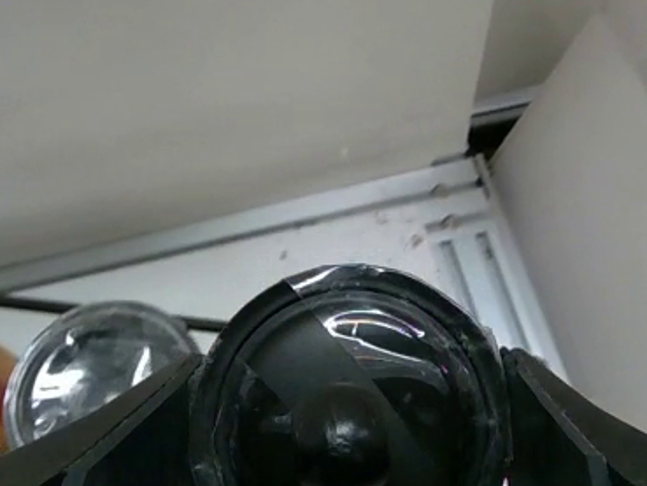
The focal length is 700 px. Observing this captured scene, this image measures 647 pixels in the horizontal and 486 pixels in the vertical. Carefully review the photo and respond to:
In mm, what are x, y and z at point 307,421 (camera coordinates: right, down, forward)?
(-3, 32, 121)

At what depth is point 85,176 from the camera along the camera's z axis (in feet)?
1.60

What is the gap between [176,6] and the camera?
0.38 meters

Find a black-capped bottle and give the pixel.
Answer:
(342,448)

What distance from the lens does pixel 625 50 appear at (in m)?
0.41

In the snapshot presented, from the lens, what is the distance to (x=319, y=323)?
0.13m

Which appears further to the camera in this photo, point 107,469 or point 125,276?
point 125,276

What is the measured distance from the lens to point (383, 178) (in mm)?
574

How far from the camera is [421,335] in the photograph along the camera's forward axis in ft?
0.42

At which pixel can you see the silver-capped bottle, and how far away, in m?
(88, 369), 0.219 m

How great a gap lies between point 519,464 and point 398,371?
0.03m

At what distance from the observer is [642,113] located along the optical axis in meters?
0.39

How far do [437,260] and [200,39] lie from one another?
0.797 ft

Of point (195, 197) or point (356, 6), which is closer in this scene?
point (356, 6)

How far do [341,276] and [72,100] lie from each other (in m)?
0.34

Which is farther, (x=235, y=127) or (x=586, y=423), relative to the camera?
(x=235, y=127)

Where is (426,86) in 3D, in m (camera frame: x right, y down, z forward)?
(0.074, -0.110, 0.491)

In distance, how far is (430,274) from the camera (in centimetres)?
52.3

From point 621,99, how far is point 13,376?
1.193 ft
